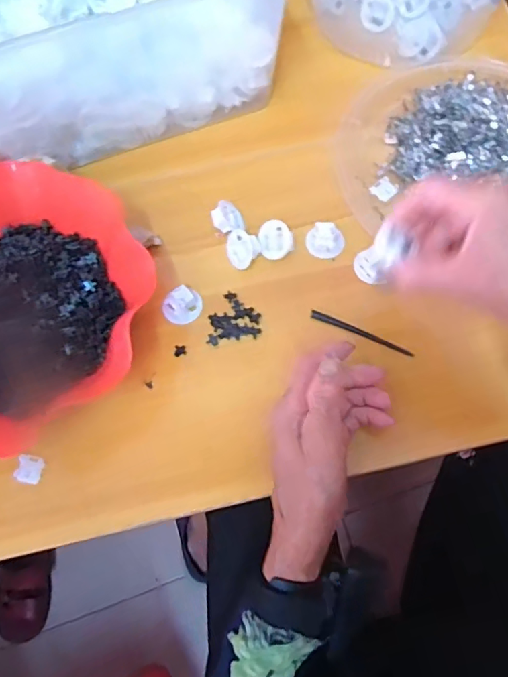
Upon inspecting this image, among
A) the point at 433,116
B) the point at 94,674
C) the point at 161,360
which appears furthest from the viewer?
the point at 94,674

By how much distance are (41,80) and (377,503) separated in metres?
0.719

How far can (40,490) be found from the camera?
15.68 inches

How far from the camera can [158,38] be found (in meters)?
0.451

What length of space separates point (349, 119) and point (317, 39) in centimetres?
10.8

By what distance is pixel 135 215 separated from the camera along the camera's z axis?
457 mm

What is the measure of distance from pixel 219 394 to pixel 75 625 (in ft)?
1.848

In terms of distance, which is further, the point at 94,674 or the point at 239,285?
the point at 94,674

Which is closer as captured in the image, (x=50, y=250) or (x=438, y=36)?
(x=50, y=250)

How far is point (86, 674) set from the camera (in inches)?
29.66

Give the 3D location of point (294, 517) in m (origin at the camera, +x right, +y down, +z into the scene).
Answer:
(0.025, 0.109, 0.313)

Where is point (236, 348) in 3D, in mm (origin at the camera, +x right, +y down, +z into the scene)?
(-14, 8, 422)

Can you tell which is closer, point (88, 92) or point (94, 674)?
point (88, 92)

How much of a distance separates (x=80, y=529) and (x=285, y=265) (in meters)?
0.271

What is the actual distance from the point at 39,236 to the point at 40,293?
4.7 centimetres

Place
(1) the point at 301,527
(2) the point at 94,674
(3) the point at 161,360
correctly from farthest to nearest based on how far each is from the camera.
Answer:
(2) the point at 94,674, (3) the point at 161,360, (1) the point at 301,527

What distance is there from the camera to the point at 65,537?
411mm

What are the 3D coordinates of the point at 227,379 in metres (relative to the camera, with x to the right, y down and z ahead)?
(-0.021, 0.034, 0.421)

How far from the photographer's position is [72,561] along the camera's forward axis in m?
0.785

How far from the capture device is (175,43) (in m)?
0.457

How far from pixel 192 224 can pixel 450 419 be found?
28.1 centimetres

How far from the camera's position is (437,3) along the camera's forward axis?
1.628ft

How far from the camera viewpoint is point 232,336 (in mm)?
423
